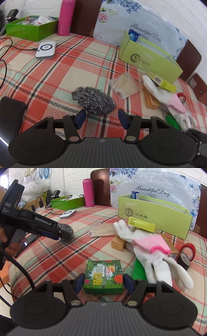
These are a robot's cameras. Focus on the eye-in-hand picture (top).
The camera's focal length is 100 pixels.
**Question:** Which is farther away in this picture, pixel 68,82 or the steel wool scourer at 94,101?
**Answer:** pixel 68,82

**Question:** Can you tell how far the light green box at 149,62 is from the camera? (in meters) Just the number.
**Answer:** 0.320

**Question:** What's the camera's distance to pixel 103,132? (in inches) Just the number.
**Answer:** 6.3

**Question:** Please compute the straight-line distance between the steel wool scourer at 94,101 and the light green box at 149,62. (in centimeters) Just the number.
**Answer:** 27.3

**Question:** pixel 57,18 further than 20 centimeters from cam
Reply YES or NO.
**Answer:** YES

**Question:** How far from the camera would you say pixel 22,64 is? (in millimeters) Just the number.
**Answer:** 195

